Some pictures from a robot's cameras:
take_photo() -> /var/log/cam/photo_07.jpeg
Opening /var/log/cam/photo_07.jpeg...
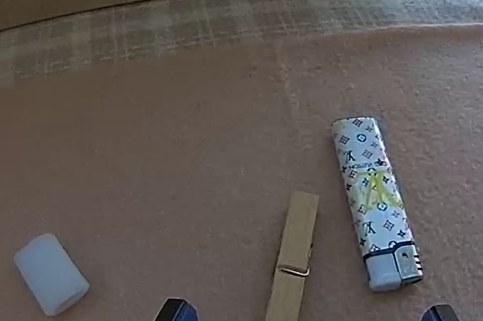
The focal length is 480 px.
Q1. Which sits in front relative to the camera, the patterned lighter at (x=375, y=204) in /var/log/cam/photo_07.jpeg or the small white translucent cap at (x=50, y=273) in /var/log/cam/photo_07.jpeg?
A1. the small white translucent cap

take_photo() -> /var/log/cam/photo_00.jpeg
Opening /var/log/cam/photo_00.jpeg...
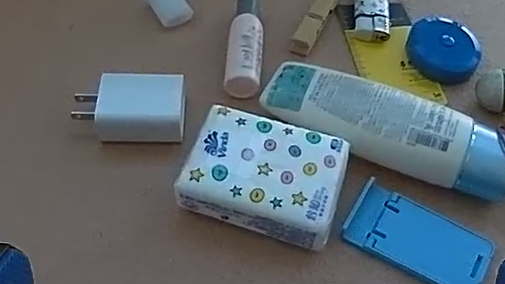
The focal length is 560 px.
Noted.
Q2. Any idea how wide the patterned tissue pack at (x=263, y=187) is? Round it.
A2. 8 cm

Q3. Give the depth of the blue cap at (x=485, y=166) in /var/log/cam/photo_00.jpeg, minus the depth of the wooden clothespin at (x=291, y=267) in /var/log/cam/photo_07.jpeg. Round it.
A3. 9 cm

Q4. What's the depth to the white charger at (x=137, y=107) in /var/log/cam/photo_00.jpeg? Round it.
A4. 29 cm

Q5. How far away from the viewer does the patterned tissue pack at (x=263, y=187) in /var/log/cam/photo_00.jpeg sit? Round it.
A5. 26 cm

